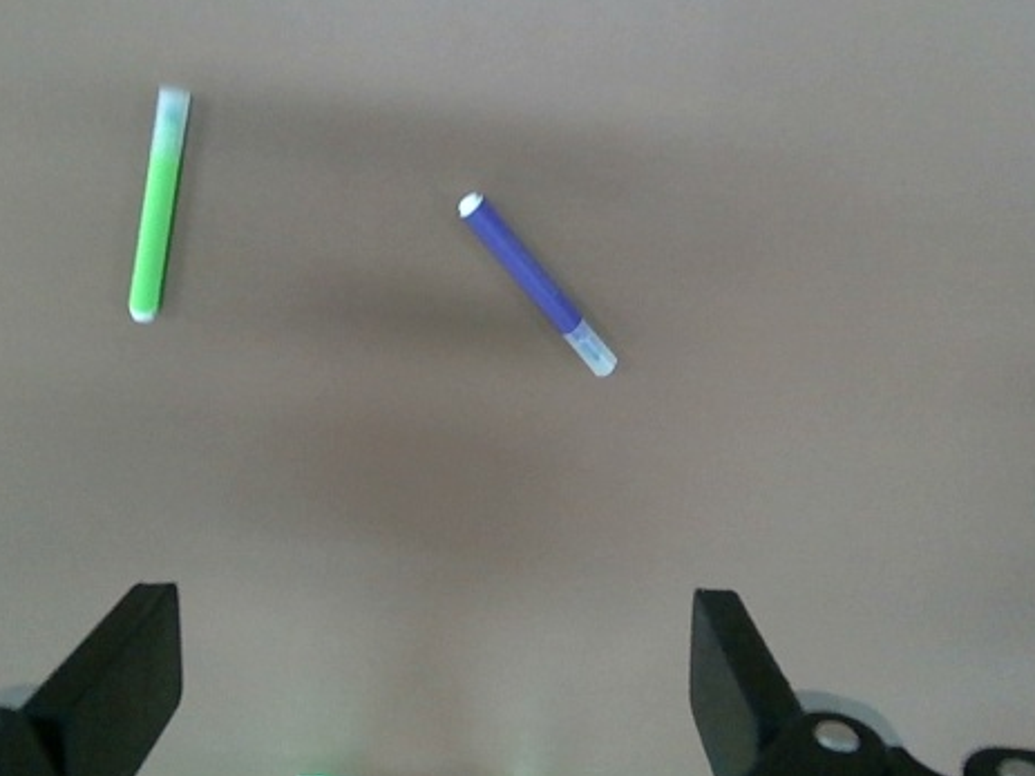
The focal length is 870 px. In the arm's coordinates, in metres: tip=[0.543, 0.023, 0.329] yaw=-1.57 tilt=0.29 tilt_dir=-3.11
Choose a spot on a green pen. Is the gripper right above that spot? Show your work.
Green pen: pixel (171, 115)
Going straight down, the gripper lands at: (467, 172)
Offset right in the image ≈ -0.157 m
Offset up in the image ≈ 0.035 m
Image right, in the arm's axes = (cos(yaw), sin(yaw)) = (cos(-1.57), sin(-1.57)) = (0.001, -1.000)
Image up, in the arm's axes = (-sin(yaw), cos(yaw)) = (1.000, 0.001)
Move = offset right × image right + offset up × image up = -0.157 × (0.001, -1.000) + 0.035 × (1.000, 0.001) = (0.035, 0.157) m
New position = tip + move = (0.543, 0.023) + (0.035, 0.157) = (0.578, 0.180) m
Distance to move = √(0.035² + 0.157²) = 0.161 m
Lined up (within 0.02 m)? 0.161 ≥ 0.02, so no
